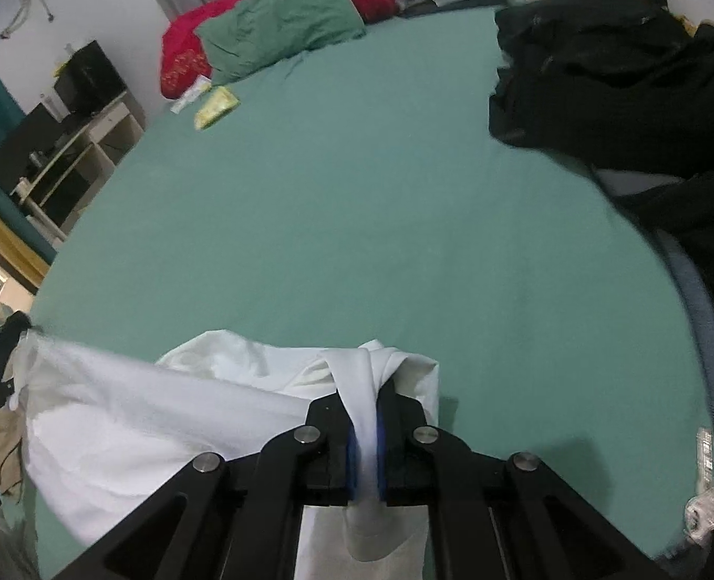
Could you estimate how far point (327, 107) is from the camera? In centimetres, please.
Roughly 39.7 cm.
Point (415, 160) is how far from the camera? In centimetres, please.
Estimated at 26.1 cm.
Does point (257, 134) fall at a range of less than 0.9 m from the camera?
Yes.
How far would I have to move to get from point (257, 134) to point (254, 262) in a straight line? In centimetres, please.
It comes to 28.0 cm.
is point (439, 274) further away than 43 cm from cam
No.
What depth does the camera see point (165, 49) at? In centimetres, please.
Around 93.0 cm.
